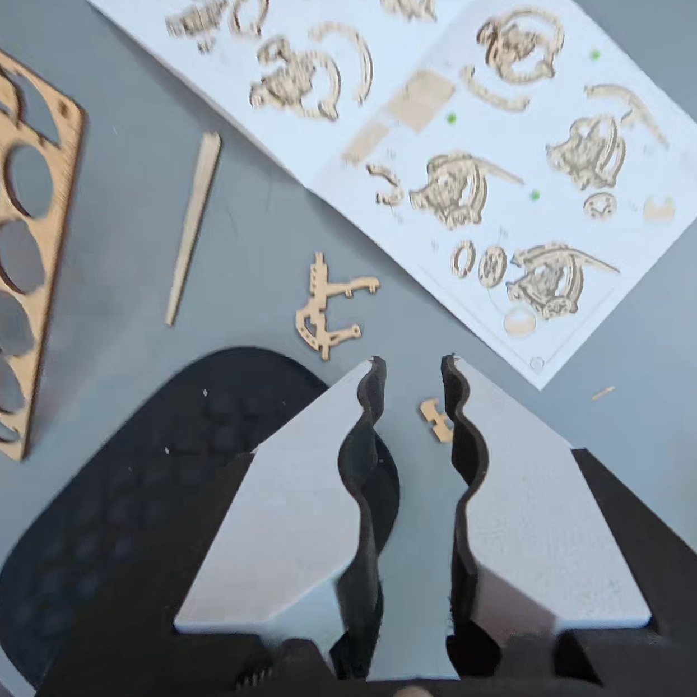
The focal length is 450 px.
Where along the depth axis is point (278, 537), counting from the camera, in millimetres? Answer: 76 millimetres
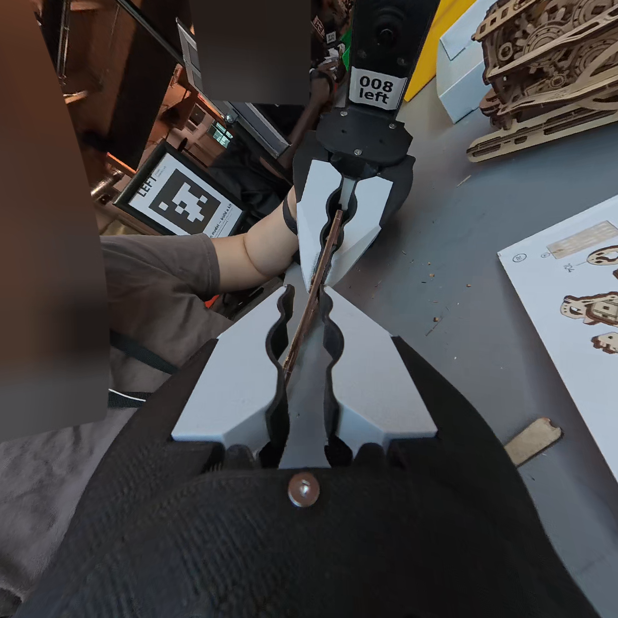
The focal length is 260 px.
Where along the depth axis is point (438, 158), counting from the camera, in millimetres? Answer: 270 millimetres
